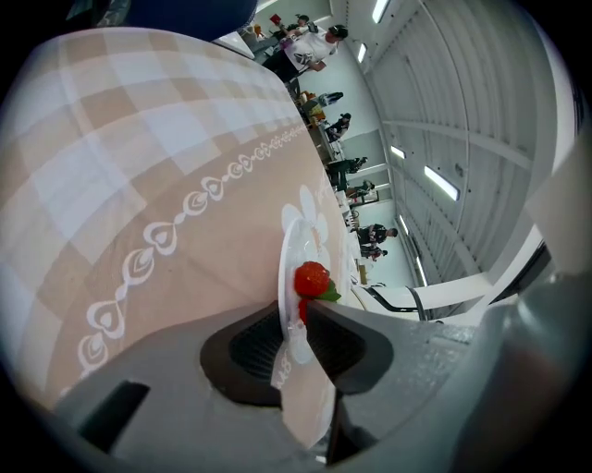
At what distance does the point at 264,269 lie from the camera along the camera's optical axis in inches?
5.02

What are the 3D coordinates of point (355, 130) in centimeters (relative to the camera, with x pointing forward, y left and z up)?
(386.3, -200.3, 347.2)

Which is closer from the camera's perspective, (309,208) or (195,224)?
(195,224)

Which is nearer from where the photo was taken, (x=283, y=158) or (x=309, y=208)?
(x=283, y=158)

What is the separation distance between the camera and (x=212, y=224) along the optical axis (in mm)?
90

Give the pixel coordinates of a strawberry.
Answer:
(312,277)

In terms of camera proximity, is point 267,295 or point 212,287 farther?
point 267,295

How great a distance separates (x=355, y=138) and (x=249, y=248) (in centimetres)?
549.9

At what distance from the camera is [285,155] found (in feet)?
0.676

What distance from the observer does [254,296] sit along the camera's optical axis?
0.365 ft

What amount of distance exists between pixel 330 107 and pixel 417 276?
6.331m

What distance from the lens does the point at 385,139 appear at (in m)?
3.784

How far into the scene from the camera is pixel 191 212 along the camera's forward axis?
3.08 inches

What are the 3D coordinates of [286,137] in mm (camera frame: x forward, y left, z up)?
(222, 18, 174)

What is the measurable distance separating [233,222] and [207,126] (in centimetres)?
9.0

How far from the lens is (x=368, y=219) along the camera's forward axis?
15.405ft

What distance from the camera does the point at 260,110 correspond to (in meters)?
0.164

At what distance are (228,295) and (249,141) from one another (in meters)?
0.156
